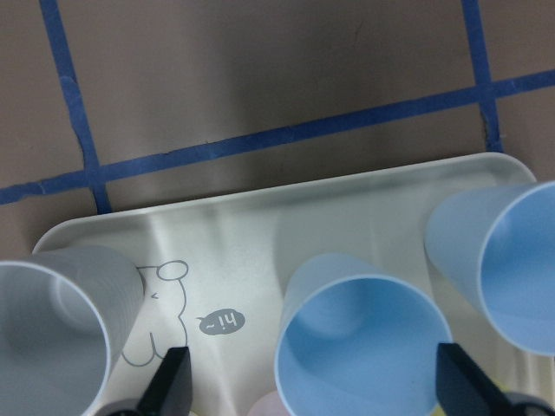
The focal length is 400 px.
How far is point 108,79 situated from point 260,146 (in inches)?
3.74

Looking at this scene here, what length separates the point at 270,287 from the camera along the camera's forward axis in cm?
24.9

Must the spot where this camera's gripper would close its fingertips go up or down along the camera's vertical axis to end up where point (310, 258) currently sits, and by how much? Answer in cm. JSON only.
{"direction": "up", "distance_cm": 2.7}

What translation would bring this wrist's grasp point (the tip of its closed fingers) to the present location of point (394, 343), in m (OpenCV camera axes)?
(0.047, 0.012, 0.048)

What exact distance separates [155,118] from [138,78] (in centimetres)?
2.4

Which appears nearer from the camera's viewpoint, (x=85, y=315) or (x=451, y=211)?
(x=451, y=211)

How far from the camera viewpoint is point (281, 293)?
0.819 feet

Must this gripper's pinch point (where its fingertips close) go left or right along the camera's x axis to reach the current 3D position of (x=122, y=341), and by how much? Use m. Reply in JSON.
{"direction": "left", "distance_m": 0.085}

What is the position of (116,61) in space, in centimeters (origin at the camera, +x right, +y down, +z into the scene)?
(-9.4, -8.5, 23.1)

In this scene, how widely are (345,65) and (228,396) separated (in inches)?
8.56

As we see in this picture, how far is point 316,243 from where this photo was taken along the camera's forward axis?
24.7 cm

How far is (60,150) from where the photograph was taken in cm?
23.5

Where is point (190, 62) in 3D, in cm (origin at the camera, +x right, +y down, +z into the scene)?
(-5.2, -8.5, 23.3)

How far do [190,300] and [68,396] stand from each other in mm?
83

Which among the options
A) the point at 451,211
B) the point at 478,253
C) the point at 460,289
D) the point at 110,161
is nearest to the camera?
the point at 478,253

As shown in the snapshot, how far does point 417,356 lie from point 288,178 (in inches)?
4.70

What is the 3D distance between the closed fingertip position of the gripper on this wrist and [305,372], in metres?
0.053

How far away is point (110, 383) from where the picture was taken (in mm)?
249

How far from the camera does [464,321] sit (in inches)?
10.00

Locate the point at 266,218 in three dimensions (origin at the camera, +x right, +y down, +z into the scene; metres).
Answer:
(-0.008, 0.006, 0.243)

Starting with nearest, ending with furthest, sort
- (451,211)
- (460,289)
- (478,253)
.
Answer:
(478,253), (460,289), (451,211)

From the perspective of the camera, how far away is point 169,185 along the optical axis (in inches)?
9.48

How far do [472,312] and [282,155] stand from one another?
15.5cm

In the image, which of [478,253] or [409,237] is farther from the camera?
[409,237]

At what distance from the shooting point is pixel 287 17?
0.233 m

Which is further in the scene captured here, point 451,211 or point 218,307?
point 218,307

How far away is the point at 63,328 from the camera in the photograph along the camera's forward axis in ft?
0.766
